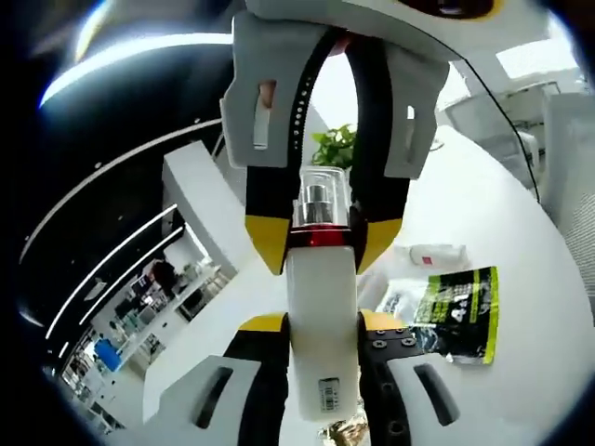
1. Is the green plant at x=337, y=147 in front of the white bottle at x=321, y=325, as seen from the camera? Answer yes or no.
no
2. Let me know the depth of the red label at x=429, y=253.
About 23.8 cm.
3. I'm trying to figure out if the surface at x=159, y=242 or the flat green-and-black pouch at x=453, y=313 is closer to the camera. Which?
The flat green-and-black pouch at x=453, y=313.
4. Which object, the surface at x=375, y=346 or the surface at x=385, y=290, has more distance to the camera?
That's the surface at x=385, y=290.
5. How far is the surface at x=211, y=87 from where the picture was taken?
Somewhere near 186.7 cm.
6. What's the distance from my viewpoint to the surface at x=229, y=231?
Somewhere near 255.2 cm.
